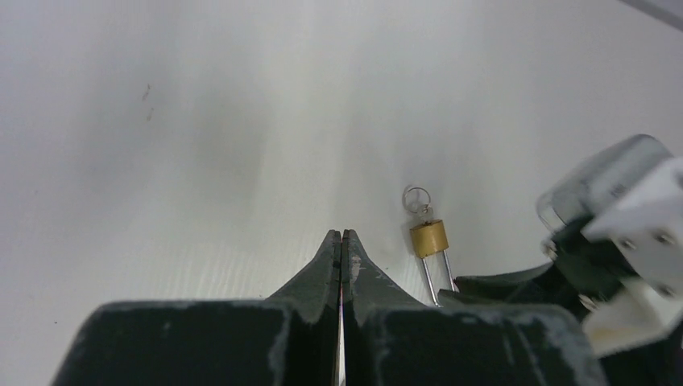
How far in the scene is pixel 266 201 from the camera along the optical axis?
273mm

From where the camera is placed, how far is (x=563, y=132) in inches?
14.26

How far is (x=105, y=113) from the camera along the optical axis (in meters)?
0.243

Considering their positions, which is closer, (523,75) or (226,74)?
(226,74)

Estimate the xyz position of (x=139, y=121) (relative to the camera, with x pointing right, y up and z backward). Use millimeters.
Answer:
(-149, 53, -249)

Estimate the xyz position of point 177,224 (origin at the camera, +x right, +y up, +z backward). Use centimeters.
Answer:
(-12.4, -2.2, -25.4)

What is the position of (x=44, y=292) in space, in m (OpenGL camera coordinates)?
(-0.201, -0.065, -0.229)

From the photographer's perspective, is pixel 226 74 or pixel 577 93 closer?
pixel 226 74

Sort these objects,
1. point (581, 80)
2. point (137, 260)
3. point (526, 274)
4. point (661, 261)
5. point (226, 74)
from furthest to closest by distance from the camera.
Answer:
point (581, 80)
point (226, 74)
point (137, 260)
point (526, 274)
point (661, 261)

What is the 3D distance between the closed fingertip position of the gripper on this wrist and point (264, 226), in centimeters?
13.7

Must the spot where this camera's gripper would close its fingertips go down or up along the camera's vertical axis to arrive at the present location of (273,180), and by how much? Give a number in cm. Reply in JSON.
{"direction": "up", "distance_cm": 2.9}

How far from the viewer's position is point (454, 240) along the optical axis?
32.0 centimetres

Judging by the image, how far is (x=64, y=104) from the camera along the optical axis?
236 millimetres

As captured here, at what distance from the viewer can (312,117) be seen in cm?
28.6

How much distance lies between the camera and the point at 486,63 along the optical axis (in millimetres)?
337

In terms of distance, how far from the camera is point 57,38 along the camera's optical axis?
236 millimetres

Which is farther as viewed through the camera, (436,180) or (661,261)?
(436,180)

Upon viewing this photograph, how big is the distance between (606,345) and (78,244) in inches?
11.84

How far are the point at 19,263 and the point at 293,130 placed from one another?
0.204 m

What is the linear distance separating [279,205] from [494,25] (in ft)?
0.903

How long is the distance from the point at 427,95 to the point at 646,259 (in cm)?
24.7

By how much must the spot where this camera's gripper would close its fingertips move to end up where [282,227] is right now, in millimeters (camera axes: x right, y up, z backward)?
(-49, -8, -126)

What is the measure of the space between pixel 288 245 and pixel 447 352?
0.253 m

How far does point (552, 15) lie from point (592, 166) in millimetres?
336

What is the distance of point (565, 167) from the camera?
36.1 cm

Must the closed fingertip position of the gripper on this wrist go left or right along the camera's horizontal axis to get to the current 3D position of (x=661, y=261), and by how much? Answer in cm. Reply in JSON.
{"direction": "right", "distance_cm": 8.7}

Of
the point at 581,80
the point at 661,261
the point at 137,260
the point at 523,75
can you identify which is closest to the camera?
the point at 661,261
